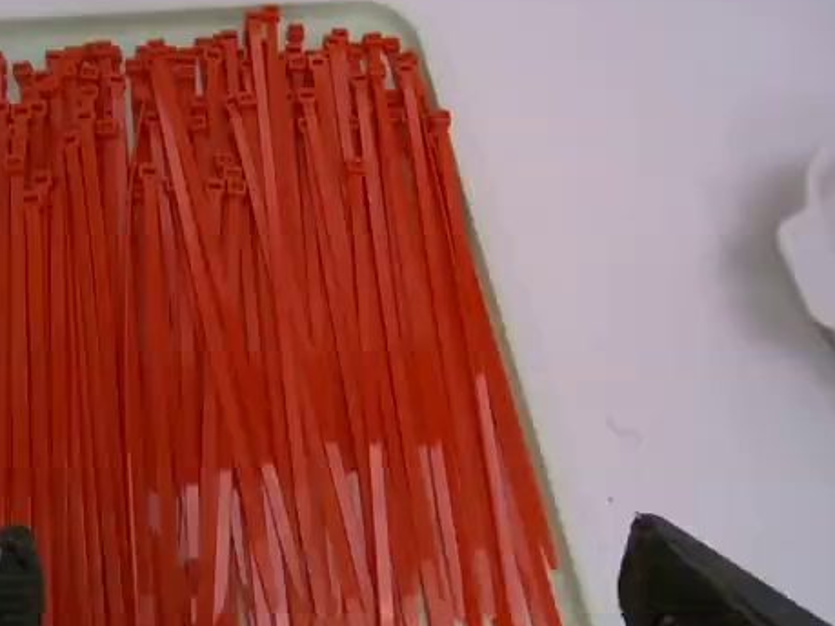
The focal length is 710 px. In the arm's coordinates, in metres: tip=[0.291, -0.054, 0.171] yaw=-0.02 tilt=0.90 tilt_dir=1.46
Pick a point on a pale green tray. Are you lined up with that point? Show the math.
Pale green tray: at (384, 20)
Spot straight below the gripper: (276, 609)
Gap right in the picture ≈ 0.050 m
Gap up in the picture ≈ 0.299 m
Picture right, in the arm's axes = (cos(yaw), sin(yaw)) = (cos(-0.02), sin(-0.02)) = (1.000, -0.020)
Picture up, in the arm's axes = (-sin(yaw), cos(yaw)) = (0.020, 1.000)
Move = gap right × picture right + gap up × picture up = 0.050 × (1.000, -0.020) + 0.299 × (0.020, 1.000) = (0.056, 0.298) m
Target = tip + move = (0.291, -0.054) + (0.056, 0.298) = (0.347, 0.244) m
Length of the move = √(0.056² + 0.298²) = 0.303 m
Lined up (within 0.02 m)? 0.303 ≥ 0.02, so no
